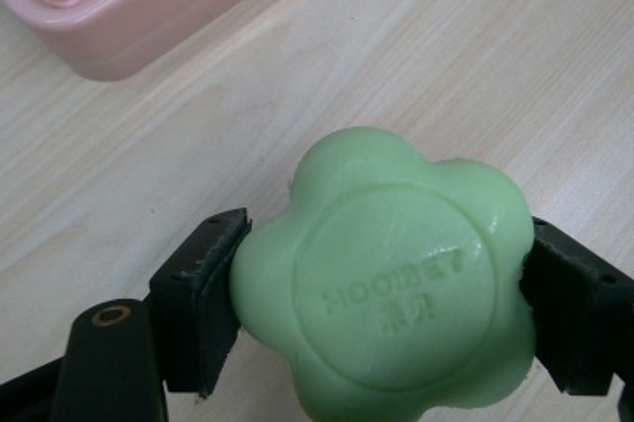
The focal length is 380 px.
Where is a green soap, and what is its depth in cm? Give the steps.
Position in the image: (375, 276)
Edges: (231, 275), (520, 275)
Apparent span = 520 - 231 = 289 px
True span ≈ 5.9 cm
Depth = focal length × true span / apparent span = 380 × 5.9 / 289 = 7.8 cm
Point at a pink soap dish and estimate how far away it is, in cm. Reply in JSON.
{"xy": [108, 36], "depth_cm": 13.5}
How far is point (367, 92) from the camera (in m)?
0.162
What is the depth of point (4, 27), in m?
0.157
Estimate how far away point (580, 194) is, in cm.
16.1
